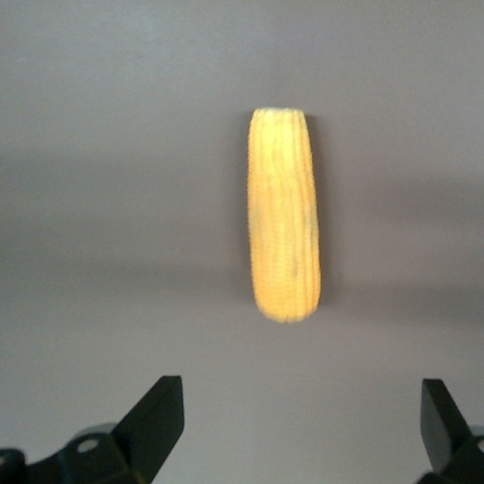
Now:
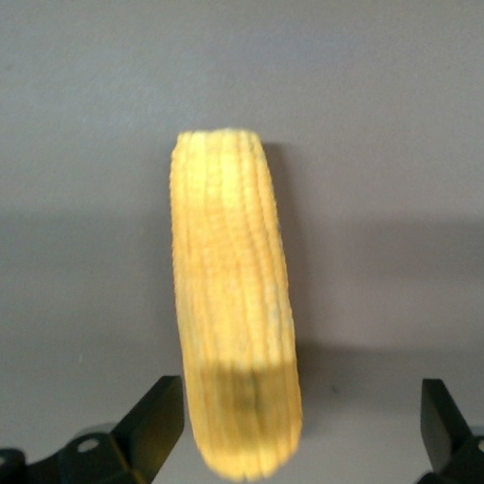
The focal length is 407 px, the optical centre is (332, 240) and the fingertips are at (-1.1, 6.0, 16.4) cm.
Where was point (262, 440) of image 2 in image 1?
[298, 296]
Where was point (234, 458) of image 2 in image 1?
[281, 306]
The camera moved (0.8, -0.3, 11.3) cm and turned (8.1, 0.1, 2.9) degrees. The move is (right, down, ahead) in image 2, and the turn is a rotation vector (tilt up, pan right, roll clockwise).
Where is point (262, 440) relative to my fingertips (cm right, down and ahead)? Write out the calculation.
Match in image 1: (298, 296)
Lens distortion: small
With the camera's turn undone = (298, 296) rotated by (-8.1, -0.1, -2.9) degrees = (301, 358)
Shift in y = 358 - 440 = -82 px
Pixels from centre = 358 - 240 = 118 px
Depth = (focal length * move down - pixels from centre * move ahead) / shift = (407 * (-0.3) - 118 * 11.3) / (-82) = (-122.1 - 1333.4) / (-82) = -1455.5 / (-82) = 17.8 cm
Right of the camera = (x - centre x) * depth / focal length = (262 - 332) * 17.8 / 407 = -3.1 cm
Down from the camera = (y - centre y) * depth / focal length = (440 - 240) * 17.8 / 407 = 8.7 cm
Offset = (right, down, depth) - fingertips = (-3.1, 8.7, 17.8) - (-1.1, 6.0, 16.4) = (-2.0, 2.7, 1.4) cm
Between the fingers? no
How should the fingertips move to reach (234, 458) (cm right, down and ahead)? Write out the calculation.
Match in image 1: (281, 306)
Lens distortion: small
With the camera's turn undone = (281, 306) rotated by (-8.1, -0.1, -2.9) degrees = (284, 369)
Shift in y = 369 - 458 = -89 px
Pixels from centre = 369 - 240 = 129 px
Depth = (focal length * move down - pixels from centre * move ahead) / shift = (407 * (-0.3) - 129 * 11.3) / (-89) = (-122.1 - 1457.7) / (-89) = -1579.8 / (-89) = 17.8 cm
Right of the camera = (x - centre x) * depth / focal length = (234 - 332) * 17.8 / 407 = -4.3 cm
Down from the camera = (y - centre y) * depth / focal length = (458 - 240) * 17.8 / 407 = 9.5 cm
Offset = (right, down, depth) - fingertips = (-4.3, 9.5, 17.8) - (-1.1, 6.0, 16.4) = (-3.2, 3.5, 1.4) cm
Between the fingers? no
